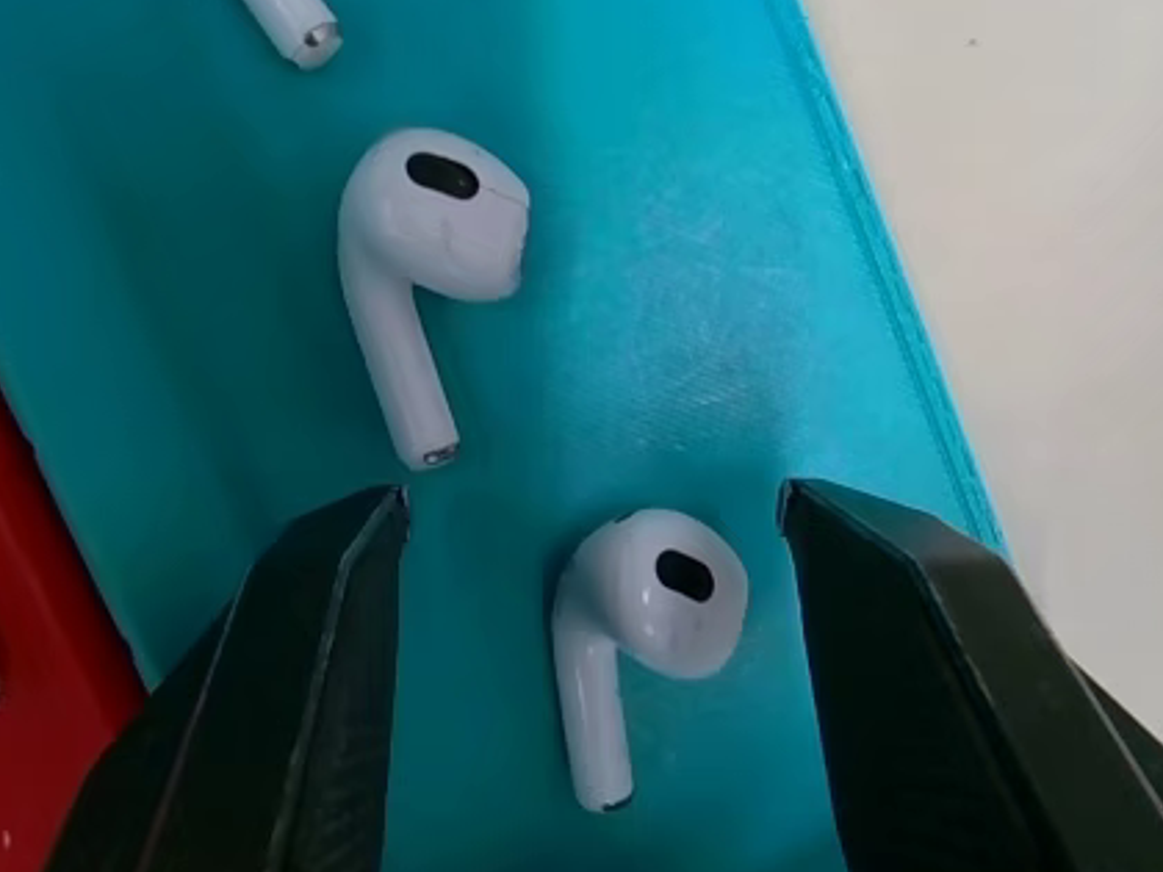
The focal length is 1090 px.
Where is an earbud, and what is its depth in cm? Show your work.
Position in the image: (641, 627)
Edge pixels: (563, 728), (709, 526)
Size in the image = √((709 - 563)² + (728 - 526)²) = 249 px
Real size ≈ 2.5 cm
Distance from the camera = focal length · real size / size in the image = 1090 · 2.5 / 249 = 10.9 cm
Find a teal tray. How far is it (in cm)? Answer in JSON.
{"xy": [571, 78], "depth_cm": 10.8}
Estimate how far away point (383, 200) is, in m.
0.10
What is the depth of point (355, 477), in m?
0.11
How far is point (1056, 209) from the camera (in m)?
0.12
